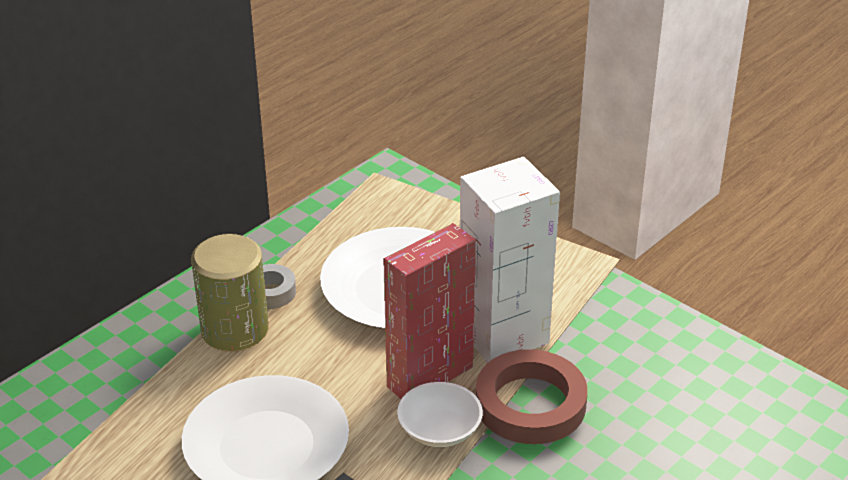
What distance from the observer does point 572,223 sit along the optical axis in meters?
2.953

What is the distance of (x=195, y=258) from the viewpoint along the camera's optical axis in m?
1.474

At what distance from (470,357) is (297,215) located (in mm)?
344

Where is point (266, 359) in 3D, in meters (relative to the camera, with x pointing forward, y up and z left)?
(1.512, -0.128, 0.169)

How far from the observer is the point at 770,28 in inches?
142.53

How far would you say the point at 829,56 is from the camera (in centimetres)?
350.9

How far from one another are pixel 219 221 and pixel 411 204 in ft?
1.417

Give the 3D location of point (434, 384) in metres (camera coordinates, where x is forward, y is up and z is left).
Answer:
(1.444, -0.148, -0.011)

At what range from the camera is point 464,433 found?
4.643 ft

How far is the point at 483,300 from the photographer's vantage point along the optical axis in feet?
4.808

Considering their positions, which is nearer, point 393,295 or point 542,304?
point 393,295

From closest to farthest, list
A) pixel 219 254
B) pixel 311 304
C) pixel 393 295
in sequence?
pixel 393 295 → pixel 219 254 → pixel 311 304

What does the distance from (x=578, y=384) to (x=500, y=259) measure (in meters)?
0.155

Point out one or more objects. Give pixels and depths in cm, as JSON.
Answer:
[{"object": "plate", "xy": [265, 431], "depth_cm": 142.3}, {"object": "box", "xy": [511, 255], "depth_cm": 142.2}]

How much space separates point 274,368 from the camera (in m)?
1.501

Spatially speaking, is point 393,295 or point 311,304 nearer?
point 393,295

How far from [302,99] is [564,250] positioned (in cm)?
179.9

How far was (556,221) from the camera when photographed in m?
1.426
